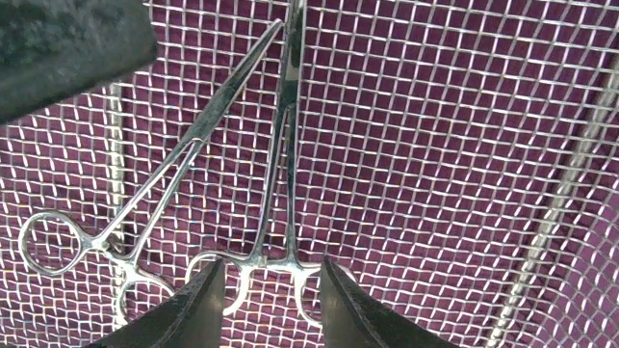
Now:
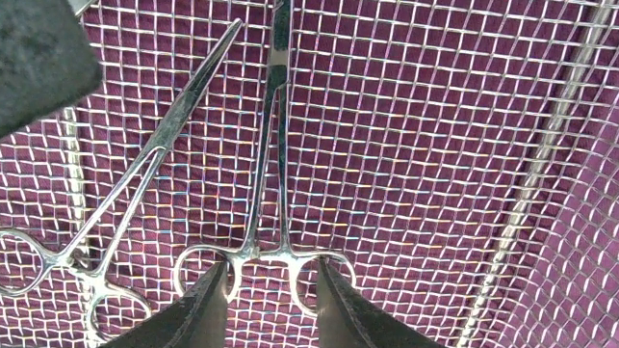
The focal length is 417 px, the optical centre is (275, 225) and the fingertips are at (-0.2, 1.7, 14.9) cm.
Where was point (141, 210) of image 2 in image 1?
[175, 199]
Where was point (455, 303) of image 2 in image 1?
[480, 312]
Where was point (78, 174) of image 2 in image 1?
[119, 162]
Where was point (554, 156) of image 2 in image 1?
[590, 165]
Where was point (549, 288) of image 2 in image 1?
[580, 301]
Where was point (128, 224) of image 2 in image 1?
[162, 212]
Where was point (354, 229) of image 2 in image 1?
[363, 239]
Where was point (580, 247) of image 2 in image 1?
[615, 259]
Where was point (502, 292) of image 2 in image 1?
[530, 303]
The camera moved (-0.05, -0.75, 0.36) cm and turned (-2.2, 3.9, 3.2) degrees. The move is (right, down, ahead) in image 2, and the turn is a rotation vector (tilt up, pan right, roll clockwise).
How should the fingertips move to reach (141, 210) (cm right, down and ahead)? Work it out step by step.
Same point in image 1: (175, 199)
Lens distortion: small
With the camera's turn undone = (175, 199) rotated by (2.2, -3.9, -3.2) degrees = (142, 189)
Shift in y = 189 - 210 = -21 px
Pixels from centre = 189 - 225 = -36 px
Depth = (focal length · move down - pixels from centre · move ahead) / shift = (417 · (-0.75) - (-36) · 0.36) / (-21) = (-312.75 - (-12.96)) / (-21) = -299.79 / (-21) = 14.3 cm
Right of the camera = (x - centre x) · depth / focal length = (141 - 275) · 14.3 / 417 = -4.6 cm
Down from the camera = (y - centre y) · depth / focal length = (210 - 225) · 14.3 / 417 = -0.5 cm
Offset = (right, down, depth) - fingertips = (-4.6, -0.5, 14.3) - (-0.2, 1.7, 14.9) = (-4.4, -2.2, -0.6) cm
Between the fingers? no
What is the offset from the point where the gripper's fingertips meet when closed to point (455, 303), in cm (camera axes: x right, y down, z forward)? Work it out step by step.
Same point in image 1: (480, 312)
Lens distortion: small
With the camera's turn undone = (480, 312) rotated by (2.2, -3.9, -3.2) degrees = (449, 283)
Shift in y = 283 - 303 = -20 px
Pixels from centre = 283 - 225 = 58 px
Depth = (focal length · move down - pixels from centre · move ahead) / shift = (417 · (-0.75) - 58 · 0.36) / (-20) = (-312.75 - 20.88) / (-20) = -333.63 / (-20) = 16.7 cm
Right of the camera = (x - centre x) · depth / focal length = (455 - 275) · 16.7 / 417 = 7.2 cm
Down from the camera = (y - centre y) · depth / focal length = (303 - 225) · 16.7 / 417 = 3.1 cm
Offset = (right, down, depth) - fingertips = (7.2, 3.1, 16.7) - (-0.2, 1.7, 14.9) = (7.4, 1.4, 1.8) cm
Between the fingers? no
